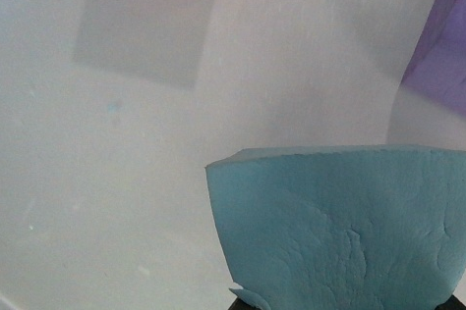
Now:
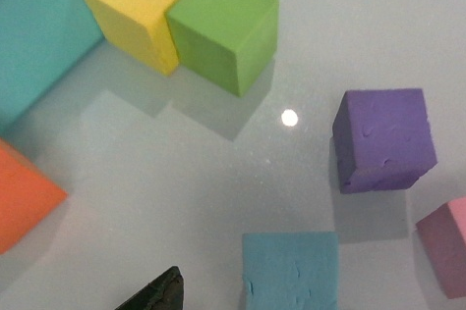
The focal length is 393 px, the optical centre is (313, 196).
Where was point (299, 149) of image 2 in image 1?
out of view
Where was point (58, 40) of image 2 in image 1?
out of view
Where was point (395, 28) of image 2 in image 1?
out of view
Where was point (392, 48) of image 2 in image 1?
out of view
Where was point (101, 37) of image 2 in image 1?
out of view
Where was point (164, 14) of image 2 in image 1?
out of view
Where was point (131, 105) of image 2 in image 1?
out of view
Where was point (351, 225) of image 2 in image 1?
out of view
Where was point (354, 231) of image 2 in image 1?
out of view
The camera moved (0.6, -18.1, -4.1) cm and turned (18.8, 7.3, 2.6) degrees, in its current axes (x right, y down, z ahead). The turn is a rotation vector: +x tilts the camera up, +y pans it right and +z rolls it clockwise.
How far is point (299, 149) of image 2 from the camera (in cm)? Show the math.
In image 1: out of view, so can't triangulate
Estimated depth ≈ 30.4 cm
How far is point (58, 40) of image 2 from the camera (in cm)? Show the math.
In image 1: out of view, so can't triangulate
Estimated depth ≈ 26.6 cm
